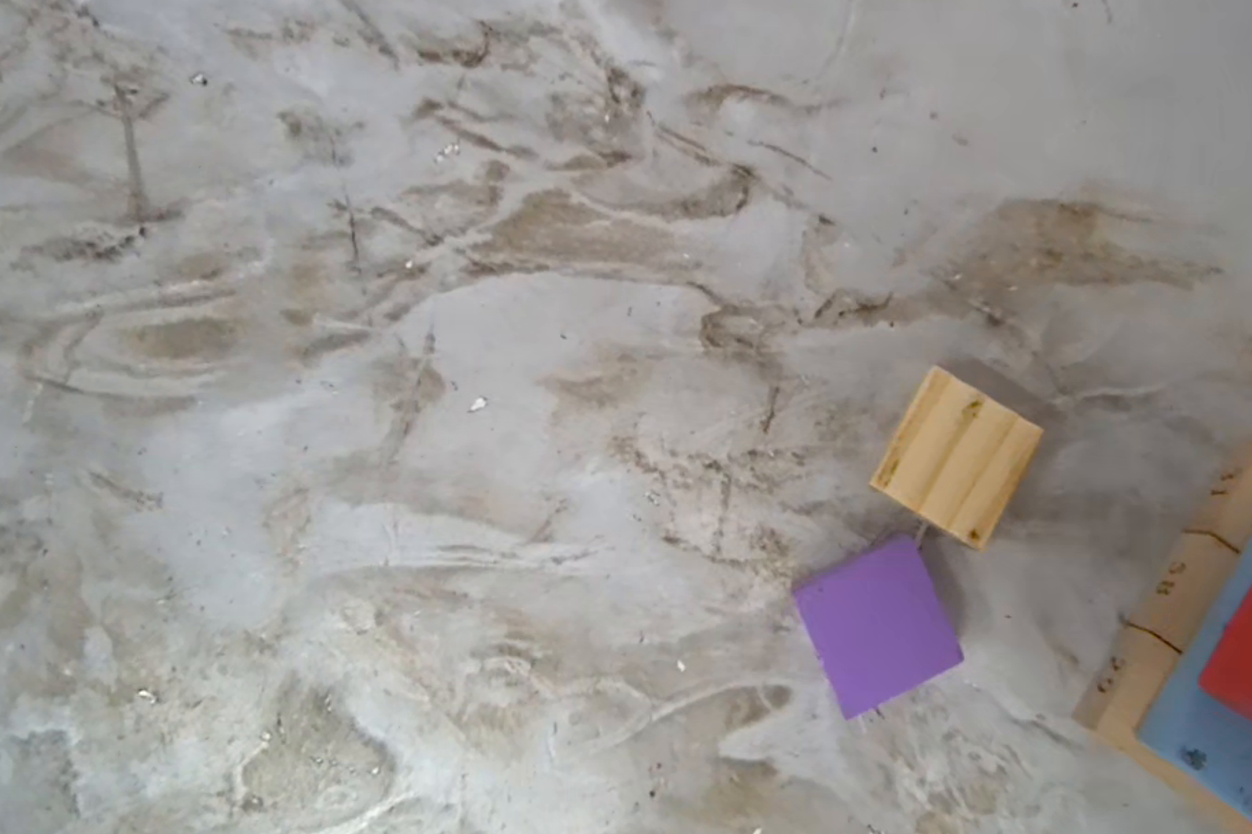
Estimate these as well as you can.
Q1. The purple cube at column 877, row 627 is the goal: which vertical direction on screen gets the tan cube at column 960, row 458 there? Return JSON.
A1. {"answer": "down"}

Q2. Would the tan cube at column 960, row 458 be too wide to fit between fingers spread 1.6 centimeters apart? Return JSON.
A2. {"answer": true}

